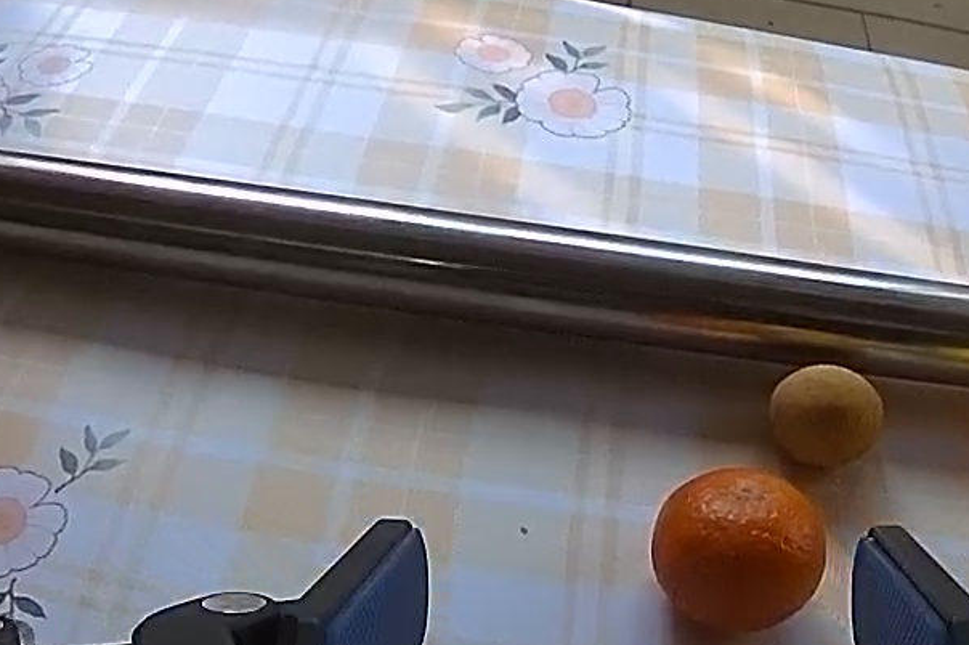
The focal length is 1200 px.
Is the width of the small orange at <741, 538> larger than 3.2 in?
no
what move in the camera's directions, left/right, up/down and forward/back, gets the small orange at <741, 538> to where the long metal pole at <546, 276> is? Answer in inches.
left: 1.8, then up: 2.1, then forward: 2.5
